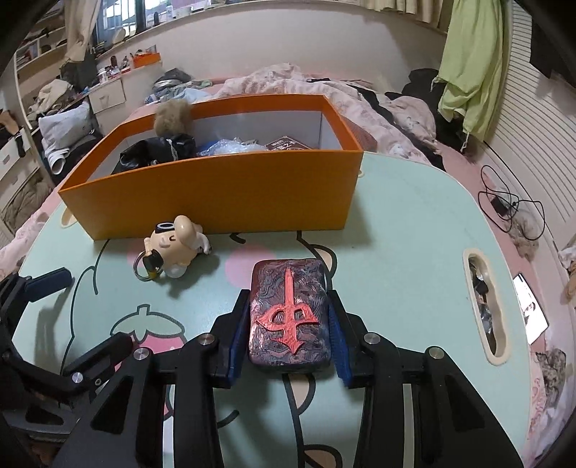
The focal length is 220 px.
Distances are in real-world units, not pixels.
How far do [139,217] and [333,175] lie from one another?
13.7cm

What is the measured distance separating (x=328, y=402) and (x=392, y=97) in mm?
1134

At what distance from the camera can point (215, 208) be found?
0.446 feet

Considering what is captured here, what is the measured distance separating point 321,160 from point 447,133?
98.7 cm

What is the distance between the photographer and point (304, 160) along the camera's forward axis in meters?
0.11

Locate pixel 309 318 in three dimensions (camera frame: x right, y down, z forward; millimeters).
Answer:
(10, 33, 91)

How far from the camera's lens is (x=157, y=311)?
0.394 feet

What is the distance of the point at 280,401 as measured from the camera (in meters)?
0.09

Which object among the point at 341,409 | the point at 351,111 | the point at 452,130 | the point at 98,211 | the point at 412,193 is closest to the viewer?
the point at 341,409

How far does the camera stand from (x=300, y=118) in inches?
7.90

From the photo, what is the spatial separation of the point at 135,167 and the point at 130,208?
0.100 feet

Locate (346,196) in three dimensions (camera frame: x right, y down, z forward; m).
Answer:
(0.037, -0.028, 0.133)

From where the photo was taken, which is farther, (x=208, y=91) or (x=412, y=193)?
(x=208, y=91)

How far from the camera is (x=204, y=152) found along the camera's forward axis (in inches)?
7.56

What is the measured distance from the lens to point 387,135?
41.9cm

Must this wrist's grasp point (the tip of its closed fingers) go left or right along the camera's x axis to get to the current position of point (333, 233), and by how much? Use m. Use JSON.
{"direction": "right", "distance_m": 0.033}

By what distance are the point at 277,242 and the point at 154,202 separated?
8.9 centimetres

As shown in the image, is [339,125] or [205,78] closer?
[339,125]

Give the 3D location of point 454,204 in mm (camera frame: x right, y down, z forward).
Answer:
(180, -40, 186)

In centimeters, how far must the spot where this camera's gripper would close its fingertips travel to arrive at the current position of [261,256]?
3.7

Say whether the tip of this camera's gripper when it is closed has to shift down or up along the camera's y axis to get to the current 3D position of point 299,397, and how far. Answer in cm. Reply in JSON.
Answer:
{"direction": "down", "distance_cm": 4.3}

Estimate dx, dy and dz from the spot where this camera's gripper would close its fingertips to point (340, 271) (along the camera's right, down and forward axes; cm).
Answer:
(3.4, -1.7, 1.1)

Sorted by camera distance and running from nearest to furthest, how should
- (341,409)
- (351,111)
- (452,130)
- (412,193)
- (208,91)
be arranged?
(341,409), (412,193), (351,111), (452,130), (208,91)

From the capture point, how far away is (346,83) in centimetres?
84.5

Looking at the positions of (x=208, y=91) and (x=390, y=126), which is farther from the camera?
(x=208, y=91)

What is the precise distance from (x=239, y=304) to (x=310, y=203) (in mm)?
75

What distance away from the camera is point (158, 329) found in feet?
0.37
